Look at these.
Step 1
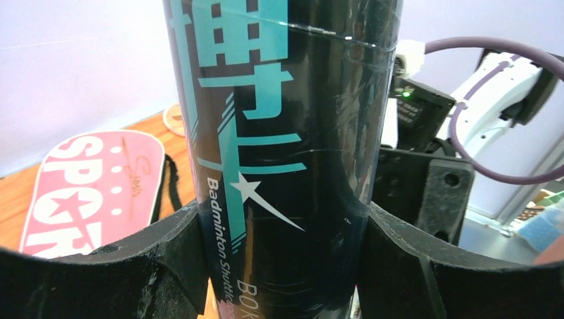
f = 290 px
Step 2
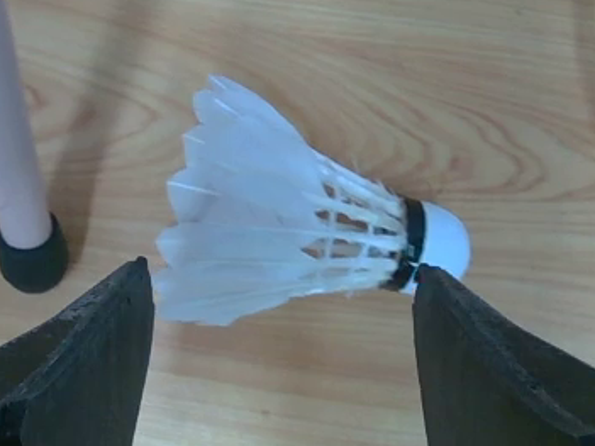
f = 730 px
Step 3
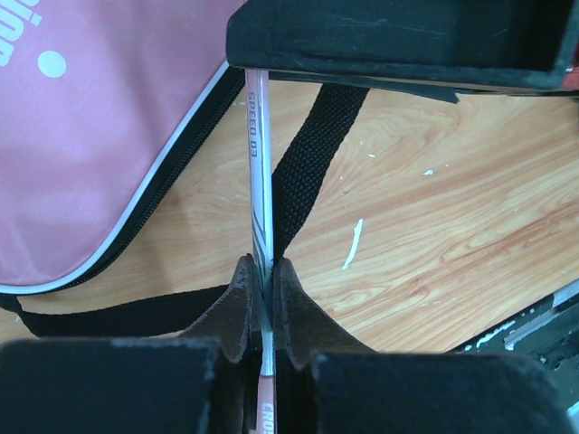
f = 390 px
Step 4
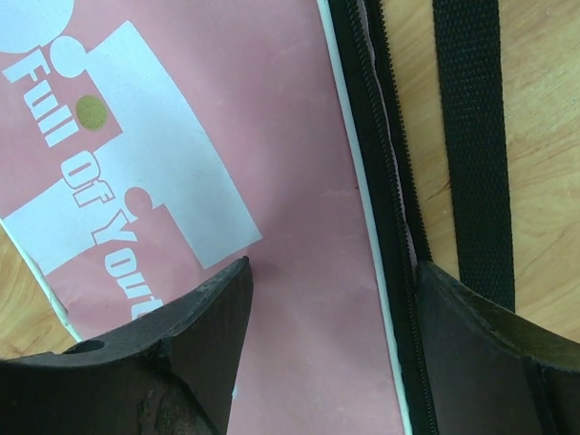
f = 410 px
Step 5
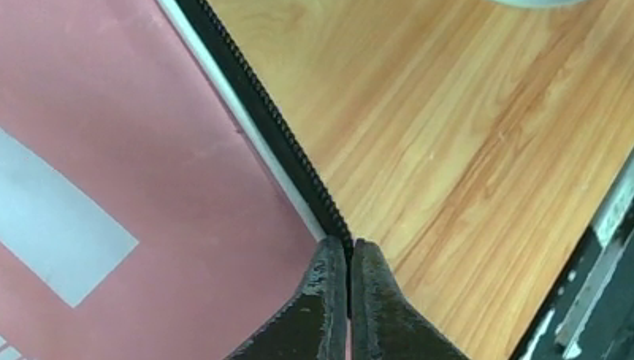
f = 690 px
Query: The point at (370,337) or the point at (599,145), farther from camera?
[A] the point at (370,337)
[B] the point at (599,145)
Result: B
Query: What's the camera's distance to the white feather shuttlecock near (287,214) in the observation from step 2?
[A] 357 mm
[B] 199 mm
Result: B
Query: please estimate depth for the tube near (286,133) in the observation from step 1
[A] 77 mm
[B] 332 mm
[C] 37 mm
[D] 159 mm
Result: A
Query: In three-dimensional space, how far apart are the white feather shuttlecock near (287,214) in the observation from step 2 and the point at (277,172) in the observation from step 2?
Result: 12 mm.
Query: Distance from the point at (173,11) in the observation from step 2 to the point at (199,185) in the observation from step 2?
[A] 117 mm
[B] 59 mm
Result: B
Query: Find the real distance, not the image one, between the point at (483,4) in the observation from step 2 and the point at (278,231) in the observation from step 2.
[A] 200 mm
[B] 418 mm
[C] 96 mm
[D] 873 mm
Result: C
